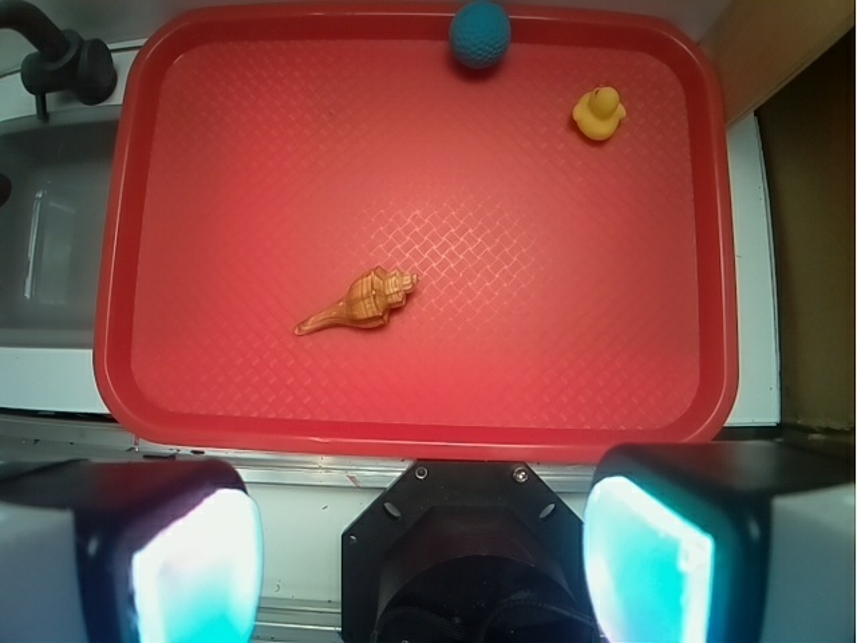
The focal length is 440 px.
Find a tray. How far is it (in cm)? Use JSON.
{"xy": [122, 268], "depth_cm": 29.8}
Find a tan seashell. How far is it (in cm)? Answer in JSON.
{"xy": [359, 303], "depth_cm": 27.1}
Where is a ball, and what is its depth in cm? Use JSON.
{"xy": [478, 36], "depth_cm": 28.4}
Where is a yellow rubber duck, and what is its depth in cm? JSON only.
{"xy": [599, 115], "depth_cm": 29.4}
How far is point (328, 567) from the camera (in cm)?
29.4
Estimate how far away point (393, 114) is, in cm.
31.0
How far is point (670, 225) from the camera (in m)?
0.30
